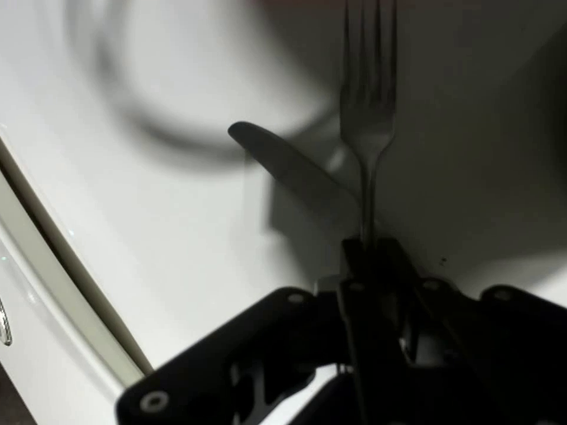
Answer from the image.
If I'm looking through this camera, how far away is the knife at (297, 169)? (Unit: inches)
7.3 in
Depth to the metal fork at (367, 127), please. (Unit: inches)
6.9 in
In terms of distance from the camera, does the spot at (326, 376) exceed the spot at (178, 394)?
yes
